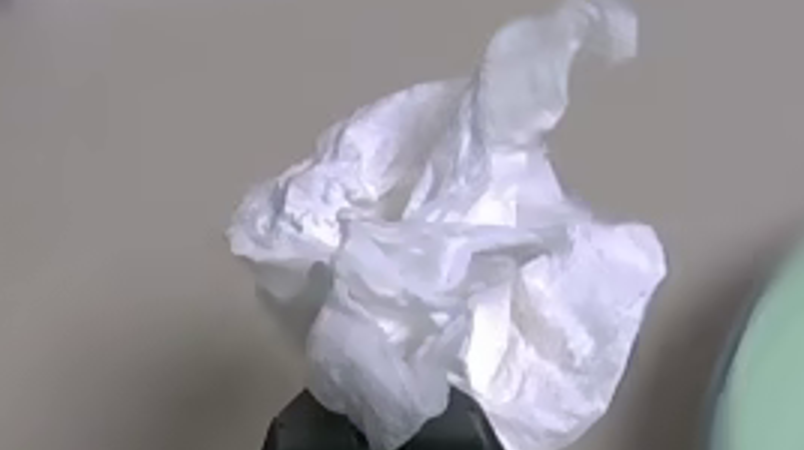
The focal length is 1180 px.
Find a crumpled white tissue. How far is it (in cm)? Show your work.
Pixel: (454, 256)
Opposite edges: (406, 90), (597, 419)
Span in the image = sqrt((597 - 406)^2 + (419 - 90)^2) = 380 px
True span ≈ 4.4 cm
Distance from the camera = focal length * true span / span in the image = 1180 * 4.4 / 380 = 13.7 cm
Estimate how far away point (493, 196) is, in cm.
13.5
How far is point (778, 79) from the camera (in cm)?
29.5
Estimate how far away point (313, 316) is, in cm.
12.5
